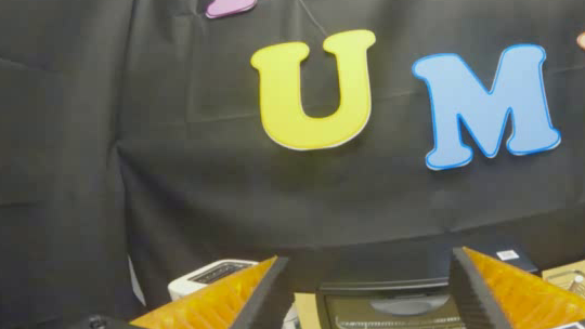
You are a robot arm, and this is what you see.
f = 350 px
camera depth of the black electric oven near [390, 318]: 20 inches
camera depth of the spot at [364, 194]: 34 inches
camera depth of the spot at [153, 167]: 40 inches
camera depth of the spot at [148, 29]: 42 inches
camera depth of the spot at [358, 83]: 34 inches
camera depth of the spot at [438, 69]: 32 inches
